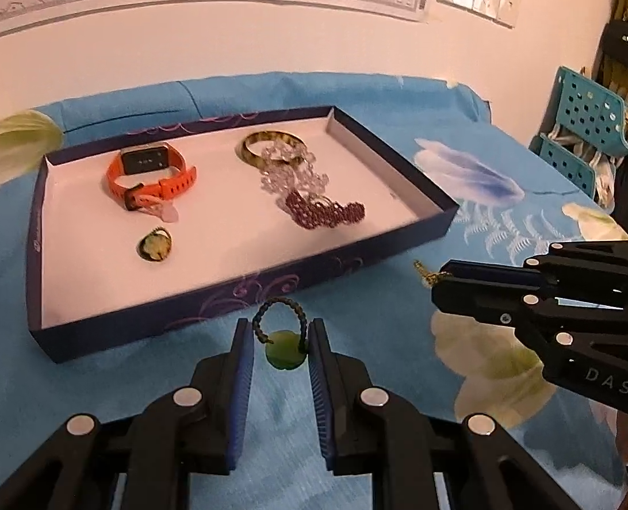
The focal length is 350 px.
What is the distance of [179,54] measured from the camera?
1.037 ft

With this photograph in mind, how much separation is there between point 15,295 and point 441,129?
0.51 m

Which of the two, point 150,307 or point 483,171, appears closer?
point 150,307

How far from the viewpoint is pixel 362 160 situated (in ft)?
1.12

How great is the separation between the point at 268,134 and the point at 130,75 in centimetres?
16.6

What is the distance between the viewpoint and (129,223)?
0.23 m

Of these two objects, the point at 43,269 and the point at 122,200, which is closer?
the point at 43,269

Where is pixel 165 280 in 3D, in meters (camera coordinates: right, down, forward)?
(-0.089, 0.016, 0.202)

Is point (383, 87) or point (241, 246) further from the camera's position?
point (383, 87)

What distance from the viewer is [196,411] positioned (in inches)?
2.94

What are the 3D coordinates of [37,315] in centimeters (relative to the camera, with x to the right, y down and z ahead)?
(-14.1, 3.3, 13.9)

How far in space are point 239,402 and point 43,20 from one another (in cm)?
37.6

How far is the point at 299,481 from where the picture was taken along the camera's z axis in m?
0.14

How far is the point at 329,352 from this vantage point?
10.2 cm

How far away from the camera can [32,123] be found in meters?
0.26

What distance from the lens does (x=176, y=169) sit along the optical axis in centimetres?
27.8

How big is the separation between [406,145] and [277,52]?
0.19 meters

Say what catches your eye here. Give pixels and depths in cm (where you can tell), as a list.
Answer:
- dark blue tray [218, 298]: 18.0 cm
- maroon bead bracelet [325, 212]
- tortoiseshell bangle [273, 146]
- green jade disc [287, 351]: 12.0 cm
- small amber pendant [155, 246]: 20.7 cm
- orange watch [152, 180]
